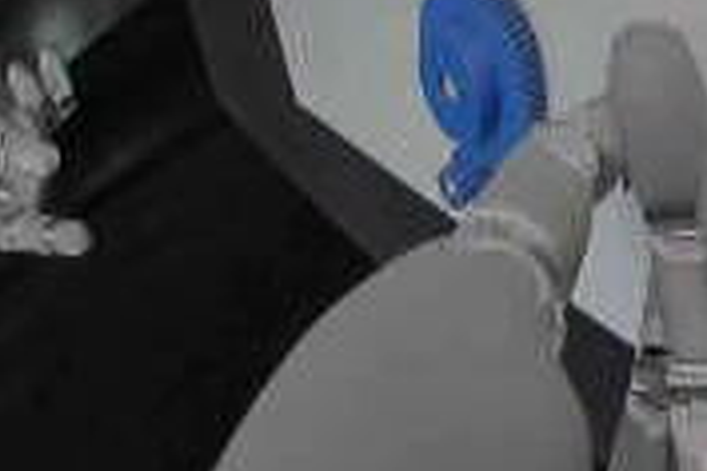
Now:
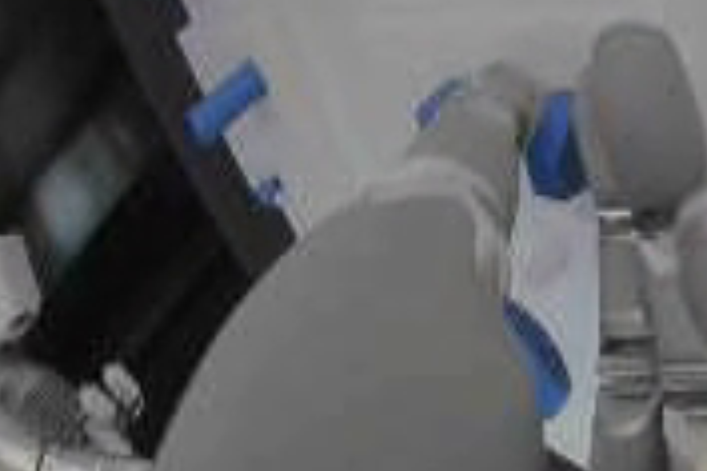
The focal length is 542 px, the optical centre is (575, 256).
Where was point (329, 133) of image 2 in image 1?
out of view
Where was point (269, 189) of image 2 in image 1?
out of view
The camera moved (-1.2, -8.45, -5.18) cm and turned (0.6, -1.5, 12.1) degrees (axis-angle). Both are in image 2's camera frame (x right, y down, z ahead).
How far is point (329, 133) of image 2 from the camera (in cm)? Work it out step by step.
In image 1: out of view, so can't triangulate
Depth ~ 23.6 cm
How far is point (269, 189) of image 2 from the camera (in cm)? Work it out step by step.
In image 1: out of view, so can't triangulate
Depth ~ 28.9 cm
